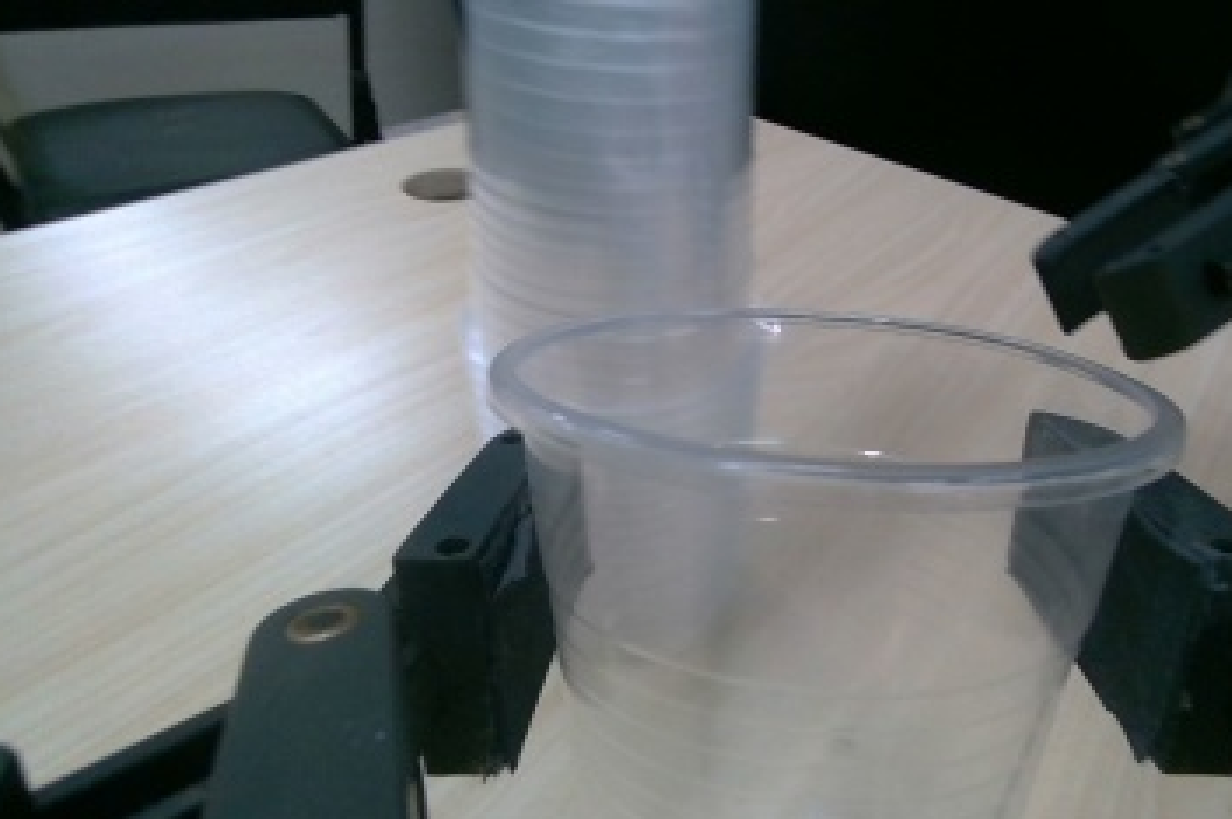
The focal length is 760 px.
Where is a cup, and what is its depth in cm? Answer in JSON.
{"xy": [789, 477], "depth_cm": 5.8}
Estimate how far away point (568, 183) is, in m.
0.135
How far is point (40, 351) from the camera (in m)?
0.296
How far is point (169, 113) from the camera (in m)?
1.068
